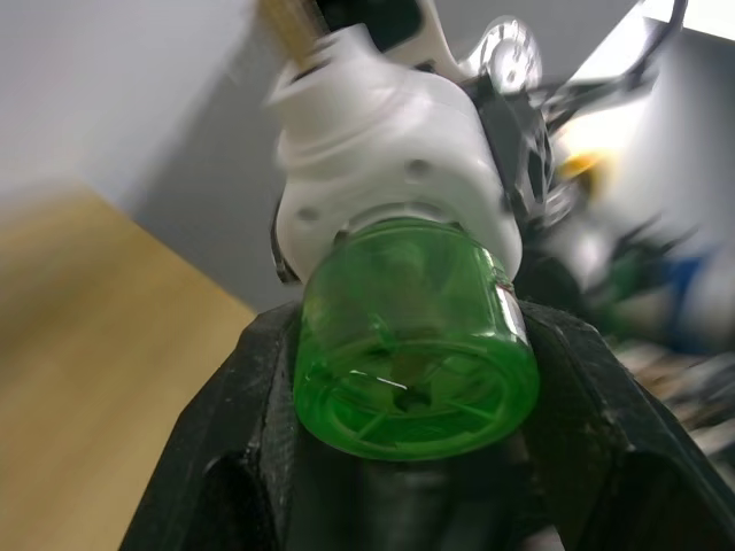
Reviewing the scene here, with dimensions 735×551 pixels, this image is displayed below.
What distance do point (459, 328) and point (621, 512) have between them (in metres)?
0.033

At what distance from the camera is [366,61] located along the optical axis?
0.089 meters

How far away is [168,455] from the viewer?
0.198 ft

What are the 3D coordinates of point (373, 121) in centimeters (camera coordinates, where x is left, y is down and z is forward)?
(-0.1, -3.0, 8.8)

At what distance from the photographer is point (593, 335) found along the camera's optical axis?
7.5cm

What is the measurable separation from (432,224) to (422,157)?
0.043 ft

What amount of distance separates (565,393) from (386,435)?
34 mm

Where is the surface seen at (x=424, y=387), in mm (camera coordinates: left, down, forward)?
(-10, 20, 79)

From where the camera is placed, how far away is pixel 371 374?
0.076 meters

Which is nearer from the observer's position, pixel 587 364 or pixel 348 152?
pixel 587 364

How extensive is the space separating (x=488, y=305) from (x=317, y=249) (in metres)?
0.041

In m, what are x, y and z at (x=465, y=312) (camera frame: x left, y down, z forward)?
(-0.016, 0.006, 0.074)

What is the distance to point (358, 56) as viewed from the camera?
8.9cm

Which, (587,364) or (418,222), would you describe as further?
(418,222)

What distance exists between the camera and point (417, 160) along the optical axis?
0.089 meters

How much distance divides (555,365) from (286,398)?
4.5 cm

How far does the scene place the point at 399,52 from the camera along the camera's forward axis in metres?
0.167

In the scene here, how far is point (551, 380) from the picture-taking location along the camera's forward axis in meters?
0.074

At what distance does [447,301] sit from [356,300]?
0.61 inches

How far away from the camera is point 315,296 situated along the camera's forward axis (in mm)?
85
